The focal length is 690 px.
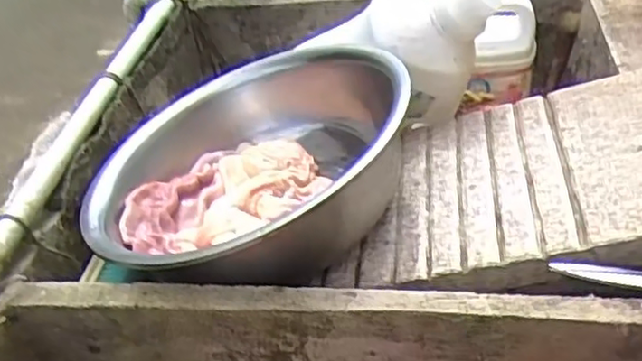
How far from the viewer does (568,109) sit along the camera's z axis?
0.689 metres

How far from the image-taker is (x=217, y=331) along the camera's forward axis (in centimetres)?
56.3

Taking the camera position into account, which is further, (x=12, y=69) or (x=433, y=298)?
(x=12, y=69)

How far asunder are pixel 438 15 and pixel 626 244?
1.033ft

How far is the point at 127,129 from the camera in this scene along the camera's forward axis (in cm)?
80.2

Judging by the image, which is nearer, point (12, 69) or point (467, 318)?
point (467, 318)

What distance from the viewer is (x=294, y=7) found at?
1015 mm

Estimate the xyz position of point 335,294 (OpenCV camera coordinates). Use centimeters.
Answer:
(1.2, 9.1, 54.7)

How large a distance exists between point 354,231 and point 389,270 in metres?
0.049

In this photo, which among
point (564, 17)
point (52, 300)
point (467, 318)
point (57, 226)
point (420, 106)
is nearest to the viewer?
point (467, 318)

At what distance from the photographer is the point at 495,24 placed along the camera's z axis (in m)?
0.855

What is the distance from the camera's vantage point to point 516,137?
0.682 metres

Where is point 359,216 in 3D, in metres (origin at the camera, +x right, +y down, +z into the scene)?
(0.035, 0.032, 0.621)

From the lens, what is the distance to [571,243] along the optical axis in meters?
0.547

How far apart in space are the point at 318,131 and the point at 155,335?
30.2 cm

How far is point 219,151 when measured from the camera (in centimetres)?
80.9

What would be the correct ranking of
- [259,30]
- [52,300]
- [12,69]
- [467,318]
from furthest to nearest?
[12,69]
[259,30]
[52,300]
[467,318]

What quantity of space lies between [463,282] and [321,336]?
12.8 cm

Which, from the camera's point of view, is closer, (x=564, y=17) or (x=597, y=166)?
(x=597, y=166)

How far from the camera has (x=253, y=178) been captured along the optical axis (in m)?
0.738

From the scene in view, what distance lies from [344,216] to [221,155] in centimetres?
24.9

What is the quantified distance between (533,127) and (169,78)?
1.603 ft

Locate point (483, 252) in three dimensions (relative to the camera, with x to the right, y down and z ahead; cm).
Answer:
(13.5, 6.0, 57.6)
